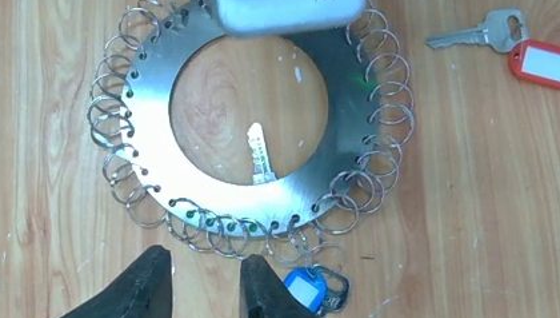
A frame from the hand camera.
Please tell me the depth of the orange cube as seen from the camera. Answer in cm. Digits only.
Not in the image.

